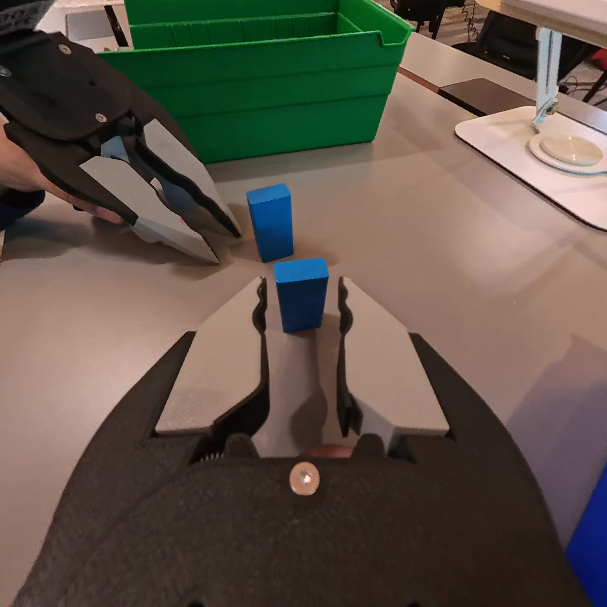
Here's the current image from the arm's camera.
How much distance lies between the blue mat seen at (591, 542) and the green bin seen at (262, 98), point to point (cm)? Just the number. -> 38.6
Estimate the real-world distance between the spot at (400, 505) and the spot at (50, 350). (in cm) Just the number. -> 23.7
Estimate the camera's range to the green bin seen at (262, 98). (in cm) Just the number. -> 25.5
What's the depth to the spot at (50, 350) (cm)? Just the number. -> 18.0
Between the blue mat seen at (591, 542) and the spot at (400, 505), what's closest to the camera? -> spot at (400, 505)
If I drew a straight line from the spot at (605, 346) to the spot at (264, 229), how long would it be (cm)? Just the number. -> 26.0
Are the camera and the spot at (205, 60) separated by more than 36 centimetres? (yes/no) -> No
